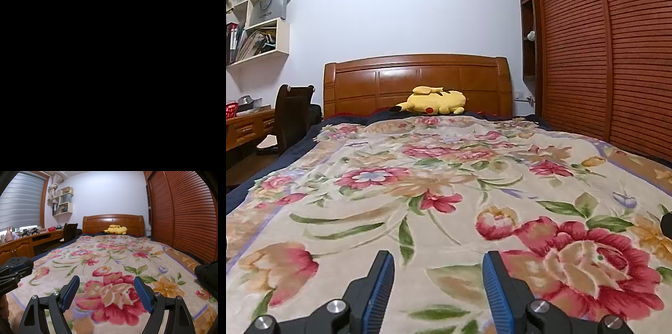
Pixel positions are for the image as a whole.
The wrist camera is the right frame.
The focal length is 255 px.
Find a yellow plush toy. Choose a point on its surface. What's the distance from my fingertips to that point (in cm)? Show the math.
Where the fingertips would meet: at (439, 258), depth ≈ 13.1 cm
Yellow plush toy: at (434, 102), depth ≈ 163.3 cm
Ahead = object depth − fingertip depth = 163.3 − 13.1 = 150.2 cm
Right of the fingertips ≈ -3.8 cm
Down from the fingertips ≈ -64.1 cm
Distance = √(ahead² + right² + down²) = √(150.2² + (-3.8)² + (-64.1)²) = 163.4 cm
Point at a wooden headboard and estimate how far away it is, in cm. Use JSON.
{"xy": [417, 83], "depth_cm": 178.4}
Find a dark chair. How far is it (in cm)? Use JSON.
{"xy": [293, 112], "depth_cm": 118.3}
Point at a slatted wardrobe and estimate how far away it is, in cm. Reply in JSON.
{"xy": [628, 42], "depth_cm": 73.2}
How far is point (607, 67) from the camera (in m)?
0.917
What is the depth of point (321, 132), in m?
1.425
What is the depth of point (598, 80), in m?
1.019
